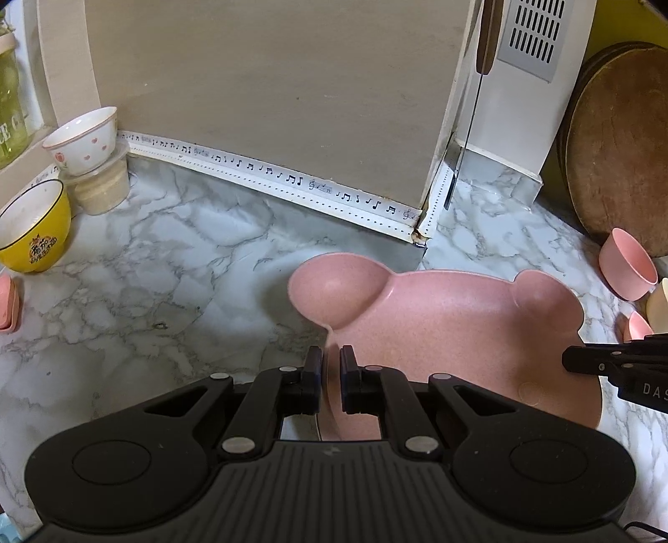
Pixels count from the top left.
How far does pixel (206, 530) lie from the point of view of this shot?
1.4 inches
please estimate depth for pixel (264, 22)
7.1 inches
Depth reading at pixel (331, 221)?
11.2 inches
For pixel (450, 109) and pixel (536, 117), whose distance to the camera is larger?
Pixel (536, 117)
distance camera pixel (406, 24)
5.8 inches
